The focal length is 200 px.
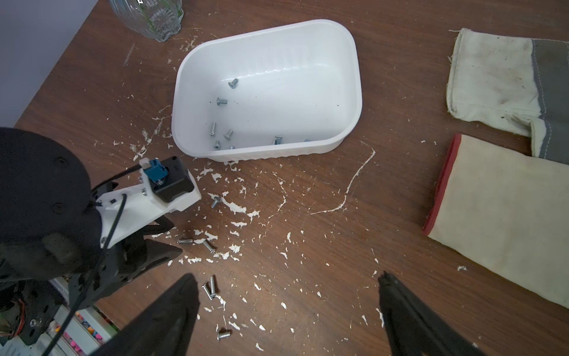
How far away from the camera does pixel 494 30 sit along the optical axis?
28.0 cm

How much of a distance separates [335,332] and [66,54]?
28.15 inches

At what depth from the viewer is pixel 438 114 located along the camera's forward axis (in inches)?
10.64

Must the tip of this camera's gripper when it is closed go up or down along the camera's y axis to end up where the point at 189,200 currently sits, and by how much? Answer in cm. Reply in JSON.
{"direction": "up", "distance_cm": 2.4}

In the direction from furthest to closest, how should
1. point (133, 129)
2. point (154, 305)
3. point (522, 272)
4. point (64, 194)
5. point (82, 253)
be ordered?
point (133, 129) → point (522, 272) → point (82, 253) → point (64, 194) → point (154, 305)

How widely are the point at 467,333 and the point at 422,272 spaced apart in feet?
0.221

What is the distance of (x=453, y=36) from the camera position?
28.9 centimetres

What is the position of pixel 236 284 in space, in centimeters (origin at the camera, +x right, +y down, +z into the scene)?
(-6.7, 14.2, 27.1)

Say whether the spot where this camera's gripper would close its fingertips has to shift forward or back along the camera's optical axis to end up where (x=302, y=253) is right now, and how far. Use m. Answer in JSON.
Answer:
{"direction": "forward", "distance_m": 0.170}

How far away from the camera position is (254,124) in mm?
315

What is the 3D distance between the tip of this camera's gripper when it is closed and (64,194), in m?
0.142

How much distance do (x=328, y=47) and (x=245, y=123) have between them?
159 millimetres

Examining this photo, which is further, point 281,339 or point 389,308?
point 281,339

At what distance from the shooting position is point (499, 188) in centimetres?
22.6

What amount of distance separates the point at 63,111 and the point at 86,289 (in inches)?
16.53

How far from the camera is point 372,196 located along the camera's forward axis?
26.4 centimetres

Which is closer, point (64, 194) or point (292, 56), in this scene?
point (64, 194)

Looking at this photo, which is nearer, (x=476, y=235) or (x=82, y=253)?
(x=82, y=253)

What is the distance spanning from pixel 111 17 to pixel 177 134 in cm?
40.4

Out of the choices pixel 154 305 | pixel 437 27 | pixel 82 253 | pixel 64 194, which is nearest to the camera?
pixel 154 305

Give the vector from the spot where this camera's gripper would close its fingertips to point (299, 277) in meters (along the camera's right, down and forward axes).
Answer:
(0.017, 0.076, 0.164)

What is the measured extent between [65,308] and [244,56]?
0.453m

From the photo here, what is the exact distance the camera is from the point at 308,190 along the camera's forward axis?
0.921 feet

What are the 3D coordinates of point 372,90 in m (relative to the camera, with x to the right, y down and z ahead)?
(0.128, -0.114, 0.294)

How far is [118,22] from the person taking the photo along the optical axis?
0.430 metres

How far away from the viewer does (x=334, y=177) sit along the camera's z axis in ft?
0.912

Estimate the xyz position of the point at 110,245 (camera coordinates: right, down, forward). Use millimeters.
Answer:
(-156, 60, 177)
